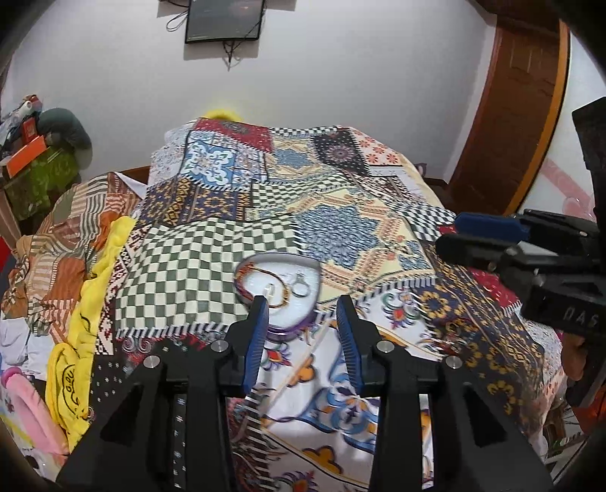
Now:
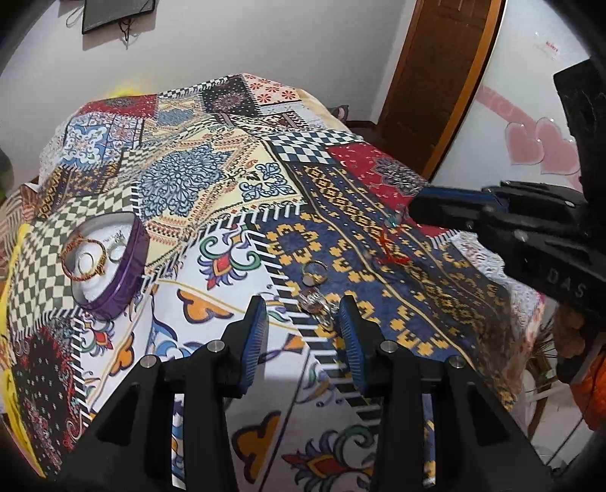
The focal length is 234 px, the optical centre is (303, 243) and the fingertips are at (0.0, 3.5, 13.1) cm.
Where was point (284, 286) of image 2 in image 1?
[433, 331]
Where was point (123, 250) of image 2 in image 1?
[306, 289]
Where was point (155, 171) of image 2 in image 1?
[313, 221]
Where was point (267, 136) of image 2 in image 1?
[399, 210]
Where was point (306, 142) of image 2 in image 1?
[426, 221]
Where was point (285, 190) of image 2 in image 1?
[424, 265]
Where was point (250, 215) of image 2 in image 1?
[409, 282]
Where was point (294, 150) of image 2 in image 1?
[422, 229]
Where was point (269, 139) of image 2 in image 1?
[404, 215]
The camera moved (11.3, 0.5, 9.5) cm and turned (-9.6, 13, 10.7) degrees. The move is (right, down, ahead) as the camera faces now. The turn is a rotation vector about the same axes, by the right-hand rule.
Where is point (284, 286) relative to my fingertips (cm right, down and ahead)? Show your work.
Same point in image 1: (433, 331)
Lens distortion: too large to triangulate
Depth ~ 15.4 cm
Right of the camera = (x - centre x) * depth / focal length = (284 - 303) * 15.4 / 234 = -1.3 cm
Down from the camera = (y - centre y) * depth / focal length = (286 - 243) * 15.4 / 234 = 2.8 cm
From the fingertips = (right, down, depth) - fingertips = (-1.3, 2.8, 15.4) - (0.0, 3.5, 13.1) = (-1.3, -0.7, 2.3) cm
Between the fingers? no
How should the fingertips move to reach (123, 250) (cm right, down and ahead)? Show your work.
Same point in image 1: (306, 289)
Lens distortion: too large to triangulate
Depth ~ 16.2 cm
Right of the camera ~ -16.0 cm
Down from the camera ~ 0.6 cm
From the fingertips = (right, down, depth) - fingertips = (-16.0, 0.6, 16.2) - (0.0, 3.5, 13.1) = (-16.0, -2.9, 3.1) cm
Between the fingers? no
